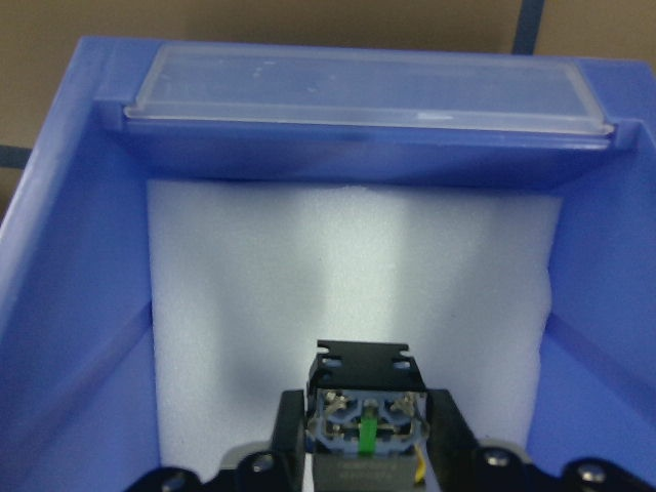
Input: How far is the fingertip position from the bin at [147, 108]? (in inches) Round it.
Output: 5
